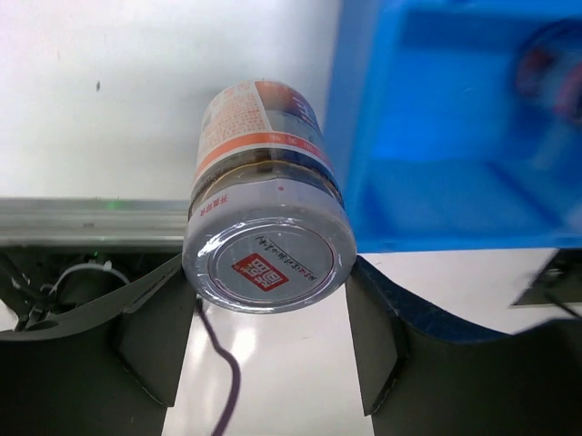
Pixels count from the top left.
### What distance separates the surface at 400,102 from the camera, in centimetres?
28.7 centimetres

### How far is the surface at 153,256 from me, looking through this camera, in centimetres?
35.4 centimetres

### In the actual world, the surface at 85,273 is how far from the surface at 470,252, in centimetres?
40.3 centimetres

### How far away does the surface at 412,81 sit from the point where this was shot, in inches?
10.9 inches

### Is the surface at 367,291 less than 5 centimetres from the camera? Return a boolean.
false

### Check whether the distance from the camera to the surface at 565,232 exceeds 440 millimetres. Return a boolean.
false

